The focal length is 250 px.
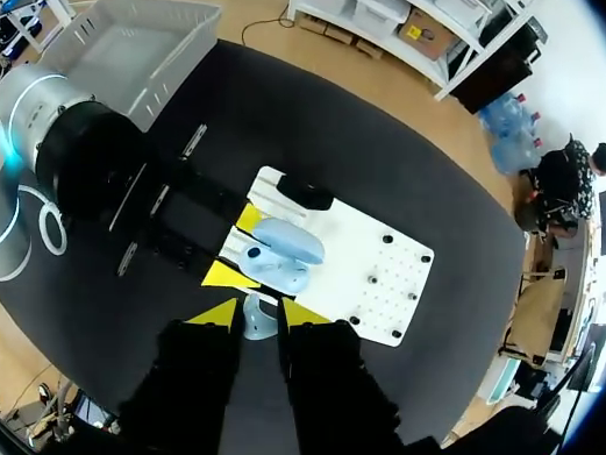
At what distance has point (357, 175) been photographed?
0.347m

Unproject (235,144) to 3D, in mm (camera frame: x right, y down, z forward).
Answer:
(-90, -113, 314)

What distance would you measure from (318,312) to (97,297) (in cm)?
31.2

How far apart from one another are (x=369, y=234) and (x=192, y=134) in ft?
0.930

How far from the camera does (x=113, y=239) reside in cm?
26.3

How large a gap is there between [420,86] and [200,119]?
163.4 centimetres

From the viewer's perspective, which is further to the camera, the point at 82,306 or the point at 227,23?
the point at 227,23

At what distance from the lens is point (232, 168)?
310mm

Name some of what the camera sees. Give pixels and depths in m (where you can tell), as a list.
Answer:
- case (283, 247): 0.151 m
- earbud (257, 320)

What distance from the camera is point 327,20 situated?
1123 mm

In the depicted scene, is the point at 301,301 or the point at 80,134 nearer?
the point at 80,134

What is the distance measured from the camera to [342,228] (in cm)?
32.6

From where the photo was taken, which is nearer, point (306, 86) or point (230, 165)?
point (230, 165)

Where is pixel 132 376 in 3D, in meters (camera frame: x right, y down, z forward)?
(-0.239, 0.229, 0.247)

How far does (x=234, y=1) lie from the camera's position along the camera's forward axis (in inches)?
45.61

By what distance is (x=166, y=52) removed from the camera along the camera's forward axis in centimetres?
30.3

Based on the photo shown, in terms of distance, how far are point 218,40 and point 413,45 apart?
1.500 meters

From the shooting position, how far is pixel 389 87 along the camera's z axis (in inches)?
50.74
